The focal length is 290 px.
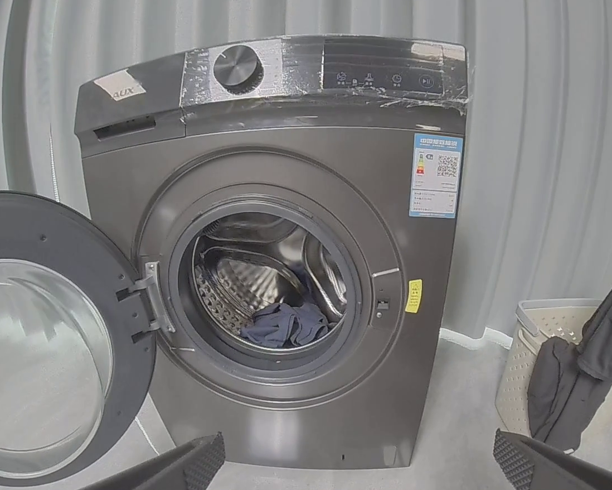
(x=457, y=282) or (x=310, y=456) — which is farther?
(x=457, y=282)

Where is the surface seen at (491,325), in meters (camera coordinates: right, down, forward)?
(0.787, 0.328, 1.039)

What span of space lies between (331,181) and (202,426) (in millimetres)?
582

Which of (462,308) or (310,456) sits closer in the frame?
(310,456)

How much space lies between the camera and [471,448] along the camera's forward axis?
55.7cm

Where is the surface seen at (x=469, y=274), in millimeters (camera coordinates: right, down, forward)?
(619, 101, 992)

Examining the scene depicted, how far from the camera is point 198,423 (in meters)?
0.56

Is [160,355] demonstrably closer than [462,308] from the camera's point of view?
Yes

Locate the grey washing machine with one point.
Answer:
(309, 233)

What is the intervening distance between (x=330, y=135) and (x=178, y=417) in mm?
645

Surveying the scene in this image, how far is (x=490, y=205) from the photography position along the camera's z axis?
89.3cm

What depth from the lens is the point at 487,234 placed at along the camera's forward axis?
0.92 metres

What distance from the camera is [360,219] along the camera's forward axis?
401 mm

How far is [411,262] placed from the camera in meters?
0.40

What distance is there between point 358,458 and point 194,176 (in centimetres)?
64.5

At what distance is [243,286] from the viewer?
791 mm

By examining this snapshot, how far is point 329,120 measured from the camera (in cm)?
36.1

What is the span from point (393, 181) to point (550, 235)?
39.61 inches
